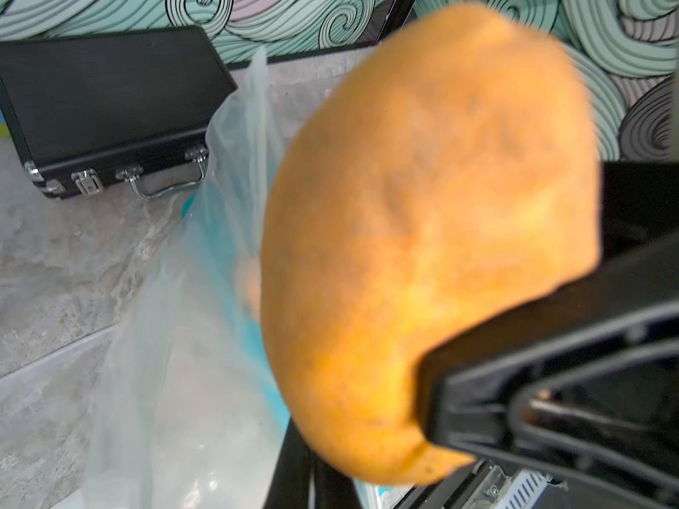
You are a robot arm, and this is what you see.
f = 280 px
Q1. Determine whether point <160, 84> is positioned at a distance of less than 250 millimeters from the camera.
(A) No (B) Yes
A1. (A) No

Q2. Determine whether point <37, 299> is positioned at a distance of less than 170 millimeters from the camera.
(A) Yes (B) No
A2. (B) No

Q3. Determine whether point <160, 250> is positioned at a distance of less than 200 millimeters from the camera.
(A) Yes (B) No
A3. (B) No

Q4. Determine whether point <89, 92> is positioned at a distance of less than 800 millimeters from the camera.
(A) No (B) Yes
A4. (B) Yes

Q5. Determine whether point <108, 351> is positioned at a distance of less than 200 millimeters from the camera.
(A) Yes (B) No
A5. (B) No

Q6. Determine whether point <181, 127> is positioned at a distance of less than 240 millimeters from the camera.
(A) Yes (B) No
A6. (B) No

